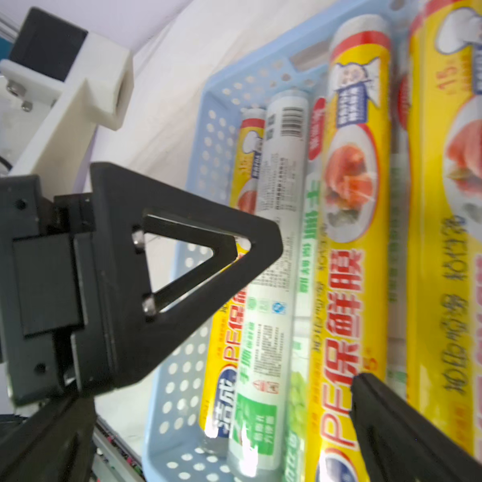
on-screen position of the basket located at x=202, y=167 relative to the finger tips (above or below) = above
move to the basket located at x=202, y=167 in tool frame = left: 2 cm, up: 2 cm, forward: 21 cm
